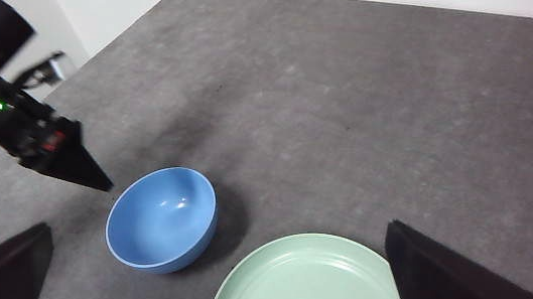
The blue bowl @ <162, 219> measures 13 centimetres across.
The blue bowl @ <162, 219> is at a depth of 57 centimetres.
